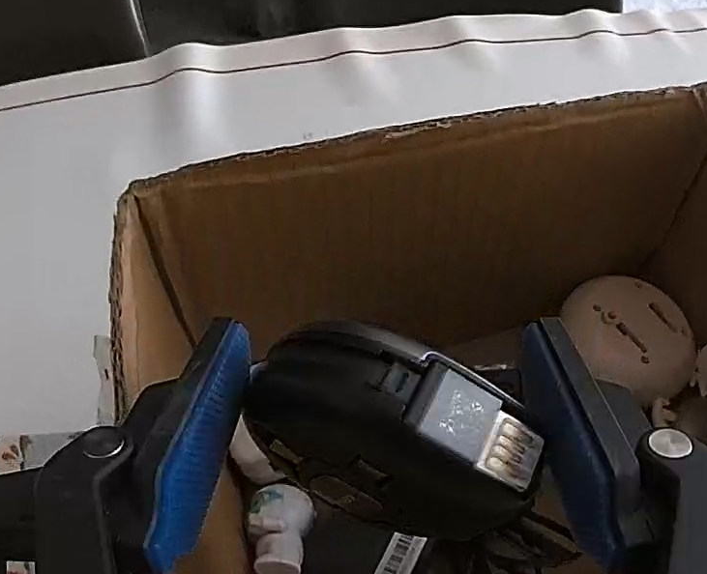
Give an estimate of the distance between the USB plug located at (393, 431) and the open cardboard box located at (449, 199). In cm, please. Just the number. 12.4
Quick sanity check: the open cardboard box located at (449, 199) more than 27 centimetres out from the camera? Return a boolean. False
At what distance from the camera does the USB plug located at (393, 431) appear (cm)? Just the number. 9.1
